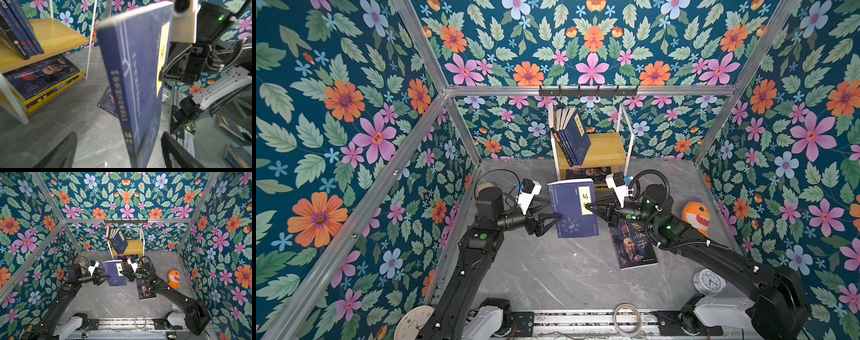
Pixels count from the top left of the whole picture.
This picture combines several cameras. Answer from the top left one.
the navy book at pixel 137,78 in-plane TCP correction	Right 1.3 cm; up 5.9 cm
